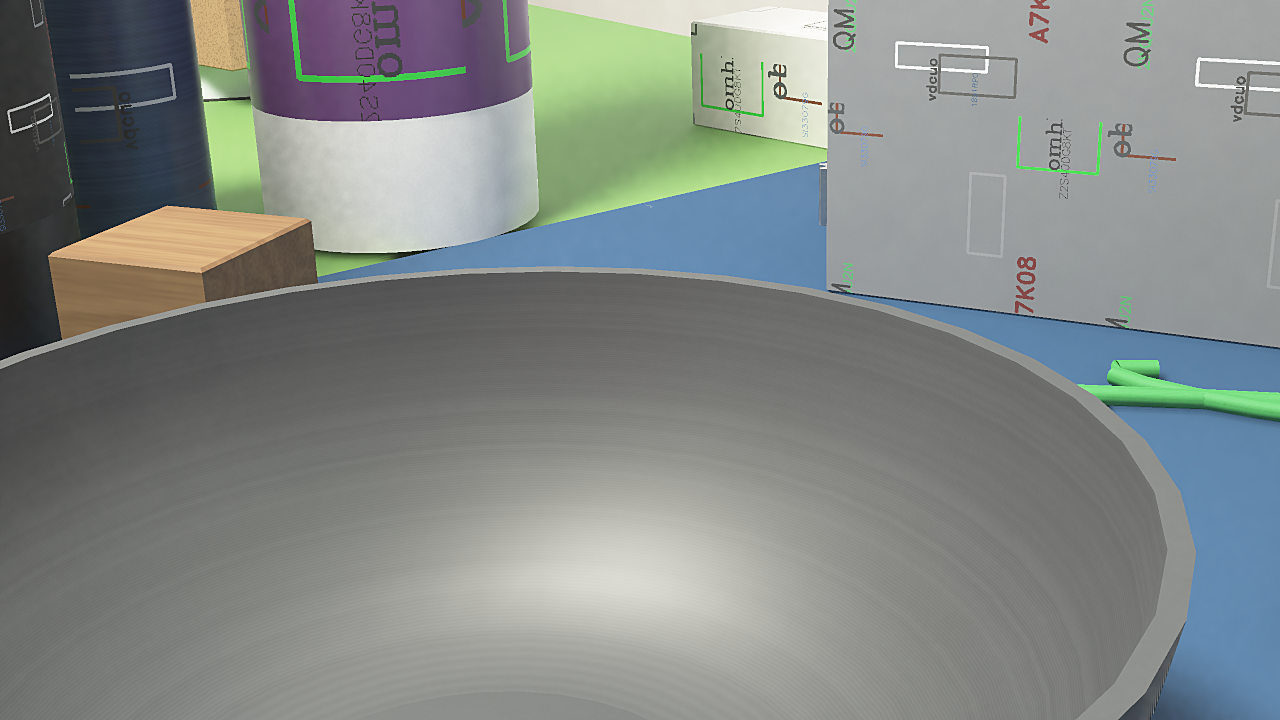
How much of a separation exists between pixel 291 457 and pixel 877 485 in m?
0.098

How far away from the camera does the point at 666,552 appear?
271 millimetres

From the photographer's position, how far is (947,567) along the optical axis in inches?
9.43

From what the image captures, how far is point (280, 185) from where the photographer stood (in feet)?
1.639

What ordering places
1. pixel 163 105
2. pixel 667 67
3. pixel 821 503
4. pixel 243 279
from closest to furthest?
1. pixel 821 503
2. pixel 243 279
3. pixel 163 105
4. pixel 667 67

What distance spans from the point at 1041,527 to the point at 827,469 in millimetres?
46

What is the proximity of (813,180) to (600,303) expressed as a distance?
11.23 inches

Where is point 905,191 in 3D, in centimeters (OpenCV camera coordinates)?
(6.8, -4.3, 42.4)

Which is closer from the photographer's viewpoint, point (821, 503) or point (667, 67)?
point (821, 503)

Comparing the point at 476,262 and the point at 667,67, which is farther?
the point at 667,67

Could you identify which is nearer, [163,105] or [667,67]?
[163,105]

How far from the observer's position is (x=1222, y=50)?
0.376m

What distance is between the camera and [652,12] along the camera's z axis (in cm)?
130.3

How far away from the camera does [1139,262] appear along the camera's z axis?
401mm

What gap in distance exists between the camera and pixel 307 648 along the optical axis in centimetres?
26.1

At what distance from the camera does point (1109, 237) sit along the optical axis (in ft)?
1.321

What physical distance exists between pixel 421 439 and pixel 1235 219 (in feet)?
0.693

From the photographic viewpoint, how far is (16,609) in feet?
0.785

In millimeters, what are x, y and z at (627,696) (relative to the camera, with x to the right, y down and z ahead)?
(-2, 52, 252)

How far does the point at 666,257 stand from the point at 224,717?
25.6cm

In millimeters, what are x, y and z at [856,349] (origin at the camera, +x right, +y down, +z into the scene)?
(34, -2, 262)

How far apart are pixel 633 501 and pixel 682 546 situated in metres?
0.012

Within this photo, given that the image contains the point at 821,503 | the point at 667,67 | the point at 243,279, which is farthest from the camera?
the point at 667,67
